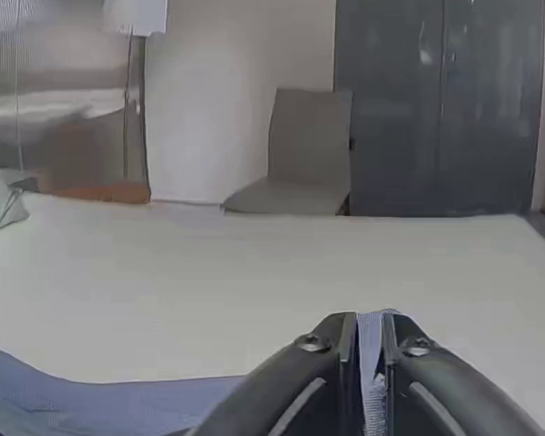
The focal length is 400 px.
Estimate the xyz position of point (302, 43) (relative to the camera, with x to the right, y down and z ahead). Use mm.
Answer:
(157, -1113, 2379)

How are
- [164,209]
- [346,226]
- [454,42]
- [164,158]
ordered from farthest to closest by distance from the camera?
[164,158], [454,42], [164,209], [346,226]

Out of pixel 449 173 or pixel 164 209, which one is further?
pixel 449 173

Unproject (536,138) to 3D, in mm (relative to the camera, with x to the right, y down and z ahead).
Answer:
(1800, -510, 2250)

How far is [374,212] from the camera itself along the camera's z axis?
2.655m

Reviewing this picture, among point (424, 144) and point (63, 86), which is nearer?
point (63, 86)

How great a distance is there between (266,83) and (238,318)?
6.956 ft

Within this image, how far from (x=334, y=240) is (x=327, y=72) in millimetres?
1779

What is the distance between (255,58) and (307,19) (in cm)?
42.4

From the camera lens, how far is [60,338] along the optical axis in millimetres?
581

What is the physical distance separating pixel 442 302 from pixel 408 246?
24.9 centimetres

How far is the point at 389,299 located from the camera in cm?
66.7

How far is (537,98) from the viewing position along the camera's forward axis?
2156 millimetres

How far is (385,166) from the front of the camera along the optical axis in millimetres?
2536

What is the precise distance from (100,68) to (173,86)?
0.557 m

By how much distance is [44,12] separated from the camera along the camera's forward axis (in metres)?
1.668

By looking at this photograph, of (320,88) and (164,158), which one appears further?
(164,158)

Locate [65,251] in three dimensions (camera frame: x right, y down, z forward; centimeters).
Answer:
(-49.5, 9.4, 88.6)

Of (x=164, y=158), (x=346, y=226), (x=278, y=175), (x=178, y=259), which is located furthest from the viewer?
(x=164, y=158)

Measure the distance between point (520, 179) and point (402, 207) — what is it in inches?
34.87

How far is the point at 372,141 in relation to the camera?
8.187ft

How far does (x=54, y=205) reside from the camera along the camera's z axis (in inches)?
47.58

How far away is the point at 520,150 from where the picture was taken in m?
2.307
